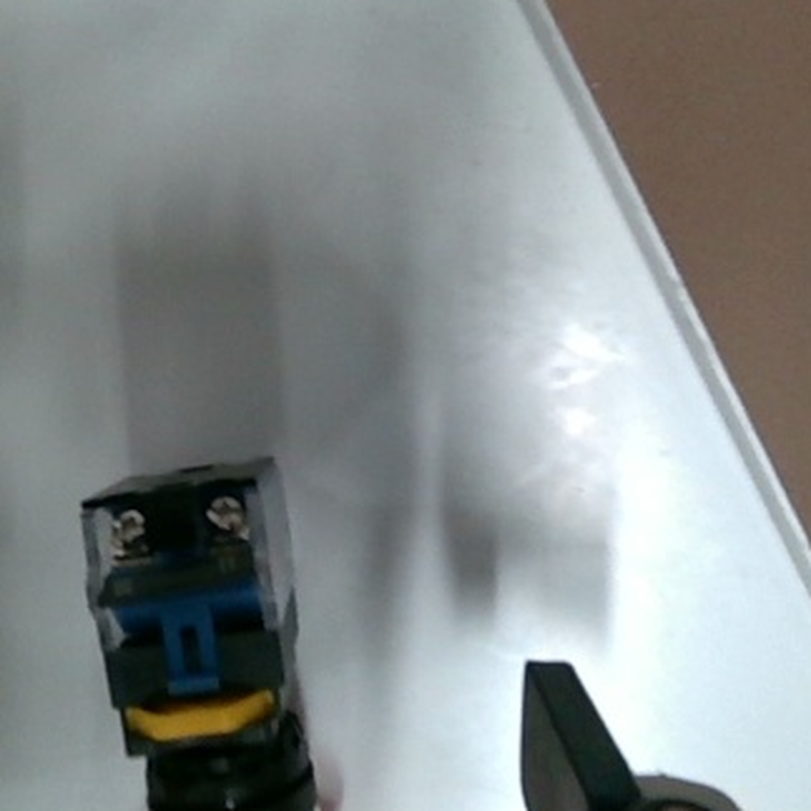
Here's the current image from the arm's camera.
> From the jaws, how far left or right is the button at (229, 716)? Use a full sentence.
The off-center distance of the button at (229, 716) from the gripper centerline is 0.2 cm to the left.
